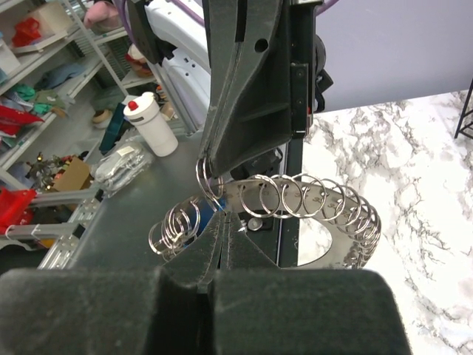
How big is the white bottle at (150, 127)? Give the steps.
True span ≈ 17.1 cm
Edge pixels: (136, 99), (165, 155)
Apparent span = √((165 − 136)² + (155 − 99)²) = 63 px
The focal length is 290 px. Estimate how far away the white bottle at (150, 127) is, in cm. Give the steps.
Depth = focal length × true span ÷ apparent span = 290 × 17.1 ÷ 63 = 78.7 cm
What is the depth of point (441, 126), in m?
0.597
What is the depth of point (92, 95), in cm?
278.1
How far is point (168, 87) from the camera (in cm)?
77.6
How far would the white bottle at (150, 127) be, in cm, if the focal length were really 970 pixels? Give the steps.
Depth = focal length × true span ÷ apparent span = 970 × 17.1 ÷ 63 = 263.3 cm
